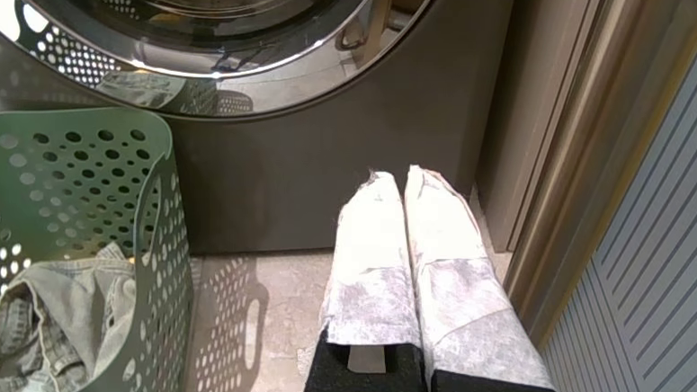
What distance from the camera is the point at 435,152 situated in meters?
0.75

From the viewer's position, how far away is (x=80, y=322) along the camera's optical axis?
69.2cm

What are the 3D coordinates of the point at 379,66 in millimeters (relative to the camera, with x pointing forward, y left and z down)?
(642, -34, -142)

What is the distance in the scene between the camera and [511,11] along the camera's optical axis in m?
0.69

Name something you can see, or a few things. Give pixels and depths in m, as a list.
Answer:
- brushed bronze-coloured metal frame strip (585, 158): 0.348 m

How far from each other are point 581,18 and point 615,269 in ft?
1.07

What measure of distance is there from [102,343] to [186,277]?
0.13 meters

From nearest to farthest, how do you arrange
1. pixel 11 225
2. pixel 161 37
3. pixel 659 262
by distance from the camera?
pixel 659 262 < pixel 161 37 < pixel 11 225

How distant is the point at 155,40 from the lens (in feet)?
2.00

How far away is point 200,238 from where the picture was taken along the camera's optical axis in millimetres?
841

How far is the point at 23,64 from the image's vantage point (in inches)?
24.83

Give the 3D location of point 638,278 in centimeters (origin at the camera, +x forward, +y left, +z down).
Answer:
(36.7, -18.6, 5.3)

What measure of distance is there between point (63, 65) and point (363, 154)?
1.154 ft

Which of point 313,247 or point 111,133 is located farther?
point 313,247

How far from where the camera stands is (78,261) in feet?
2.54

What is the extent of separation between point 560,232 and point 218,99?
40.4 centimetres

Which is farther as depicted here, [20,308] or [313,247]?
[313,247]

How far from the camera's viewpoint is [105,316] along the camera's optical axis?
70.9cm
